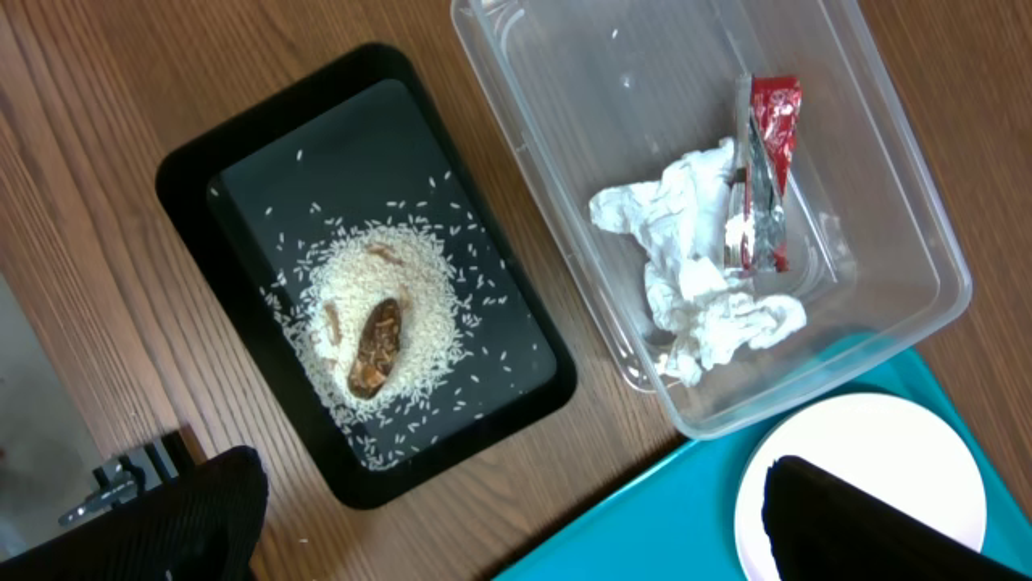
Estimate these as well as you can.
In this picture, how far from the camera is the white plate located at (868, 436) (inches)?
About 15.5 in

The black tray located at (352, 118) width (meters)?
About 0.192 m

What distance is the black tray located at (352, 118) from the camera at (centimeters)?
About 36.8 cm

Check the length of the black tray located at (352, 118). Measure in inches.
About 11.1 in

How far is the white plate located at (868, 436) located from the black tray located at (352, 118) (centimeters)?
About 44.7 cm

